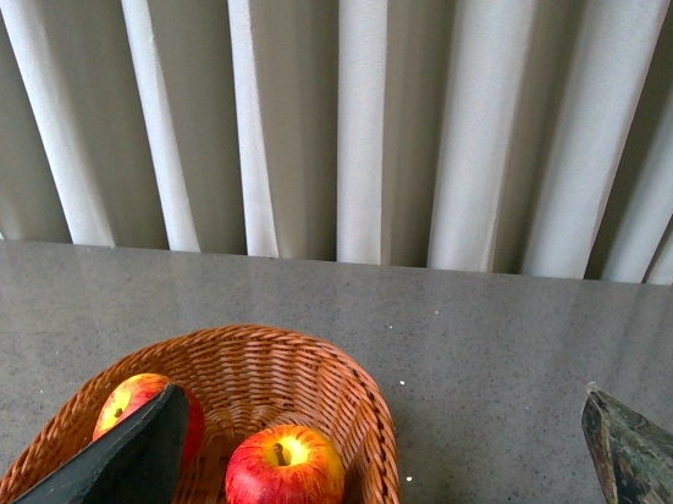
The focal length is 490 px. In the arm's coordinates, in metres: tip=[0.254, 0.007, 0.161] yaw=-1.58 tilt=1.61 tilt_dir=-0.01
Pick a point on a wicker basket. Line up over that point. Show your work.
Wicker basket: at (376, 427)
Spot straight below the gripper: below the image
Gap right in the image ≈ 0.023 m
Gap up in the image ≈ 0.168 m
Image right, in the arm's axes = (cos(yaw), sin(yaw)) = (cos(-1.58), sin(-1.58)) = (-0.009, -1.000)
Image up, in the arm's axes = (-sin(yaw), cos(yaw)) = (1.000, -0.009)
Move = gap right × image right + gap up × image up = 0.023 × (-0.009, -1.000) + 0.168 × (1.000, -0.009) = (0.168, -0.025) m
Target = tip + move = (0.254, 0.007) + (0.168, -0.025) = (0.422, -0.018) m
Distance to move = √(0.168² + (-0.025)²) = 0.170 m
Lined up to begin with (within 0.02 m)? 0.170 ≥ 0.02, so no
